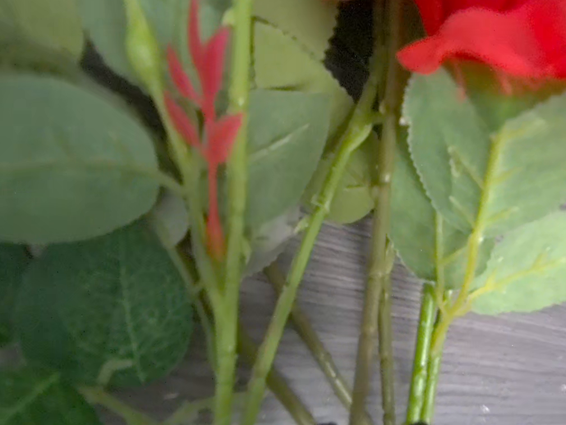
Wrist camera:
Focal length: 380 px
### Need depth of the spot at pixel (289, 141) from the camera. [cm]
9.9

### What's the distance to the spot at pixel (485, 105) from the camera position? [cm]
6.7

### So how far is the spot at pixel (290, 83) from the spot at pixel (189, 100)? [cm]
2.9

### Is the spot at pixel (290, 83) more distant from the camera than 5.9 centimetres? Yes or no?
yes

